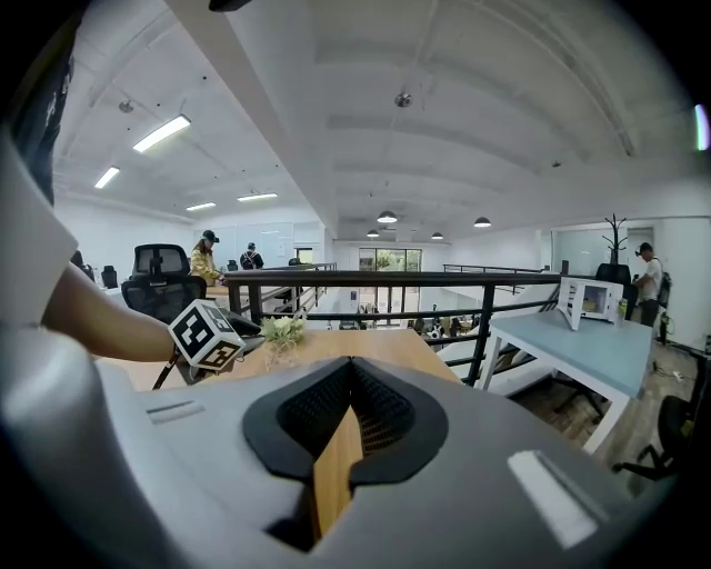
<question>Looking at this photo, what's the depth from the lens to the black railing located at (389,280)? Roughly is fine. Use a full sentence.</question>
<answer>Along the camera's viewing axis, the black railing located at (389,280) is 0.8 meters out.</answer>
